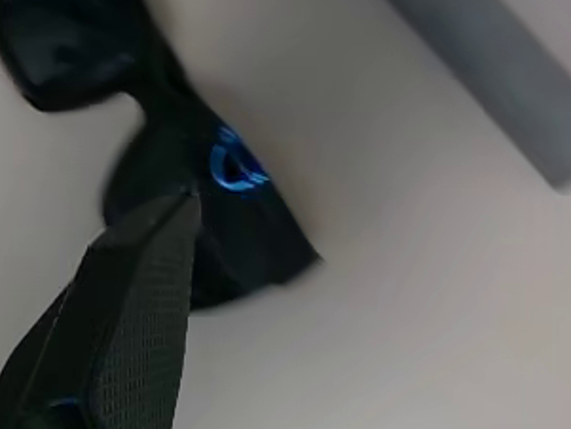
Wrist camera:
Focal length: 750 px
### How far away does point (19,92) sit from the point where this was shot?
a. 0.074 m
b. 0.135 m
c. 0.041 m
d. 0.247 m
d. 0.247 m

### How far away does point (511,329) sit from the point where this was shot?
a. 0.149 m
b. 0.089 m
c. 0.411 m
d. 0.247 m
d. 0.247 m

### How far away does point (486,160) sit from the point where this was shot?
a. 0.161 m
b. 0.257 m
b. 0.257 m

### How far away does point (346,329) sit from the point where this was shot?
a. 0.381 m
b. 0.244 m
b. 0.244 m

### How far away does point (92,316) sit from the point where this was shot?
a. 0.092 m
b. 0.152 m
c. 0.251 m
a. 0.092 m

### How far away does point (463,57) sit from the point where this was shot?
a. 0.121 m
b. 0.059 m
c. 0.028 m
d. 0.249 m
d. 0.249 m

